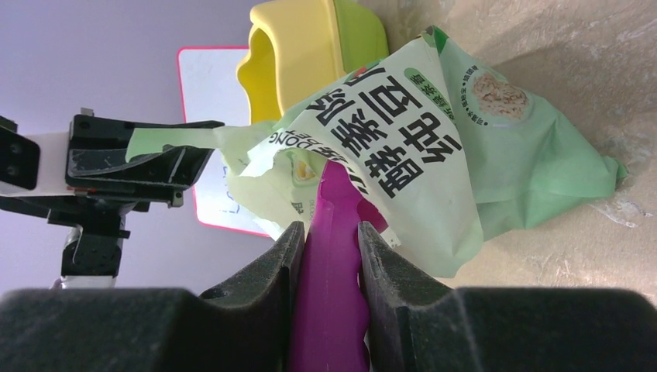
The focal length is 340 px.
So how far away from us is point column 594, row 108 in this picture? About 22.1 cm
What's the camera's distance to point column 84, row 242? About 37.3 cm
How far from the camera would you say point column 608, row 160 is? About 20.8 cm
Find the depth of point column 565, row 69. About 23.5 cm
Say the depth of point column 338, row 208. About 14.4 cm
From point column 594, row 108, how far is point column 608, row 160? About 3.8 cm
